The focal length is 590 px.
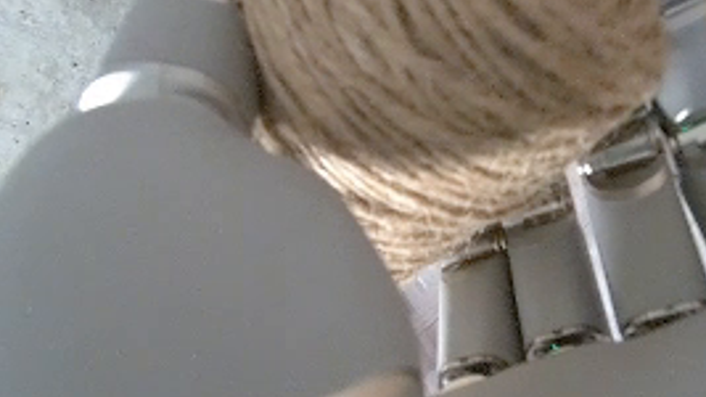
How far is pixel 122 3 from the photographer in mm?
857

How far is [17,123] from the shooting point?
0.881 meters

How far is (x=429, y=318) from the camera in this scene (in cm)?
74.4

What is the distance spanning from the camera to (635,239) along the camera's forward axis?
4.07 inches

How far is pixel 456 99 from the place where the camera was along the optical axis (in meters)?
0.080

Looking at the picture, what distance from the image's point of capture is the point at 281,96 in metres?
0.089

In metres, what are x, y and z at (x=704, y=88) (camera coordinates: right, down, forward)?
(0.061, -0.018, 0.094)

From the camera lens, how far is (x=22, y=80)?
861 mm

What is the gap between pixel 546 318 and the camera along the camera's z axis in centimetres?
11.4

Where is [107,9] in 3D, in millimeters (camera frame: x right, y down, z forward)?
(-321, -233, 854)

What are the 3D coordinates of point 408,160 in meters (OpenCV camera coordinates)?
(0.009, -0.005, 0.086)

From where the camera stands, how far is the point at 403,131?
83 millimetres
